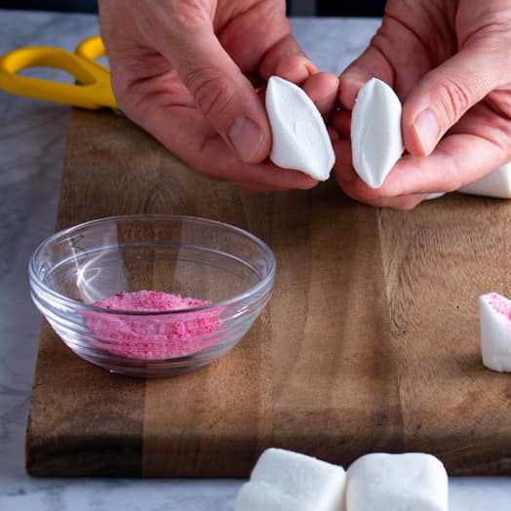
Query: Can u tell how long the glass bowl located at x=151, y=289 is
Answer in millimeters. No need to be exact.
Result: Taking its longest dimension, the glass bowl located at x=151, y=289 measures about 103 mm.
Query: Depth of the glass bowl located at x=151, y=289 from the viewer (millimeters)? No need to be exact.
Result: The estimated depth of the glass bowl located at x=151, y=289 from the camera is 848 mm.
